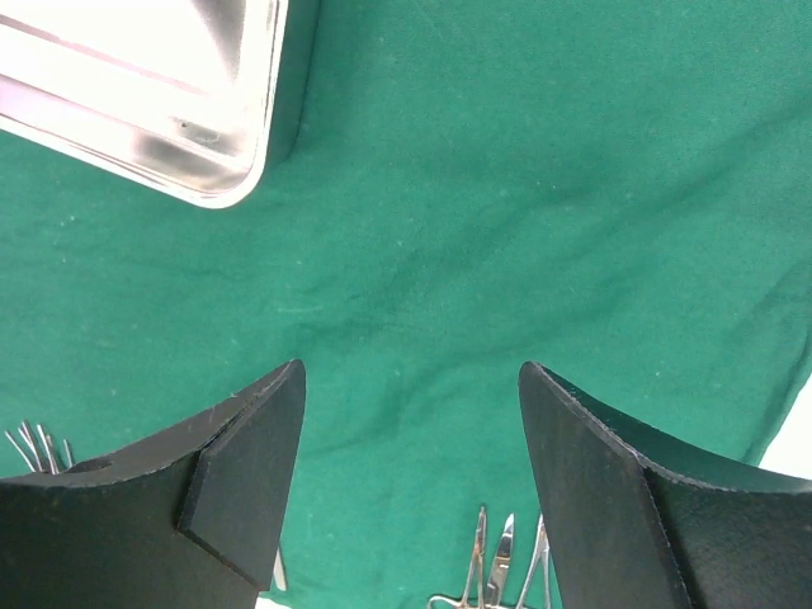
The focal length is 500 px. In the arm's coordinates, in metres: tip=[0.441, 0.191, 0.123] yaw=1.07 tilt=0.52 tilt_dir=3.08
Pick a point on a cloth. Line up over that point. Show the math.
Cloth: at (565, 184)
Spot straight below the gripper: (464, 264)
Offset right in the picture ~ 0.043 m
Offset up in the picture ~ 0.041 m
Picture right, in the arm's axes = (cos(yaw), sin(yaw)) = (cos(1.07), sin(1.07)) = (0.480, 0.877)
Picture up, in the arm's axes = (-sin(yaw), cos(yaw)) = (-0.877, 0.480)
Move = offset right * picture right + offset up * picture up = 0.043 * (0.480, 0.877) + 0.041 * (-0.877, 0.480) = (-0.015, 0.057) m
Goal = tip + move = (0.441, 0.191) + (-0.015, 0.057) = (0.426, 0.248) m
Distance to move = sqrt((-0.015)**2 + 0.057**2) = 0.059 m
Already lined up (within 0.02 m)? 0.059 >= 0.02, so no
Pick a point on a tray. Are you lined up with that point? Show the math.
Tray: at (165, 94)
Spot straight below the gripper: (464, 264)
Offset right in the picture ~ -0.148 m
Offset up in the picture ~ 0.077 m
Picture right, in the arm's axes = (cos(yaw), sin(yaw)) = (cos(1.07), sin(1.07)) = (0.480, 0.877)
Picture up, in the arm's axes = (-sin(yaw), cos(yaw)) = (-0.877, 0.480)
Move = offset right * picture right + offset up * picture up = -0.148 * (0.480, 0.877) + 0.077 * (-0.877, 0.480) = (-0.139, -0.093) m
Goal = tip + move = (0.441, 0.191) + (-0.139, -0.093) = (0.302, 0.098) m
Distance to move = sqrt((-0.139)**2 + (-0.093)**2) = 0.167 m
Lined up (within 0.02 m)? 0.167 >= 0.02, so no
